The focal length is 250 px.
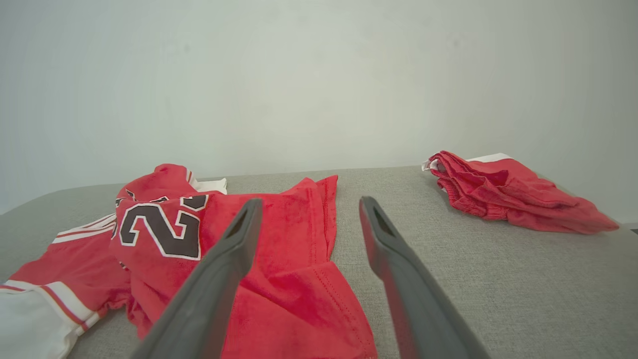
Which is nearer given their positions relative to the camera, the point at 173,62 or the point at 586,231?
the point at 586,231

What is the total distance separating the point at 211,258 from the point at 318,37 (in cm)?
54.5

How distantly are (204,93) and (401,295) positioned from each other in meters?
0.63

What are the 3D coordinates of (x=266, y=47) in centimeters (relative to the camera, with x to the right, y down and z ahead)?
(-11.0, -31.8, 50.9)

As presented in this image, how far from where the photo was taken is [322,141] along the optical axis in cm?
59.2

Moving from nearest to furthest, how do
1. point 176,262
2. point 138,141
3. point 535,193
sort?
point 176,262, point 535,193, point 138,141

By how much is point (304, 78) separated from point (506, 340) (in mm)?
541

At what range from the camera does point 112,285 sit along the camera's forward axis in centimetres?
21.4

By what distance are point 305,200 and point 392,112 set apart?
1.193 ft

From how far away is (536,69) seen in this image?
19.00 inches

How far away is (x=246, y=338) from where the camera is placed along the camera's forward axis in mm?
172

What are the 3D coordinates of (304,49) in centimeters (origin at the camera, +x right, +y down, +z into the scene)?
(-2.9, -31.1, 50.5)

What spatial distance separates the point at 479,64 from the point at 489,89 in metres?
0.06

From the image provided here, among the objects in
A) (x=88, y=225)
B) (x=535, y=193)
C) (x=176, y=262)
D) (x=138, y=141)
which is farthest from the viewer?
(x=138, y=141)

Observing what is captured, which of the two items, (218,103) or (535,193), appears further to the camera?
(218,103)

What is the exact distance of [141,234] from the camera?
0.699ft

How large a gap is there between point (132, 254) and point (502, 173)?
368 mm

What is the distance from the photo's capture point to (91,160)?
26.42 inches

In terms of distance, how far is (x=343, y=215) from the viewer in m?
0.31

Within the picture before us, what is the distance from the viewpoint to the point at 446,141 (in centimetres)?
56.6

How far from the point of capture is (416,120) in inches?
21.72

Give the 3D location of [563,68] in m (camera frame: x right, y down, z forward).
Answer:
(0.509, -0.269, 0.476)

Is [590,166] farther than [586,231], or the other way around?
[590,166]
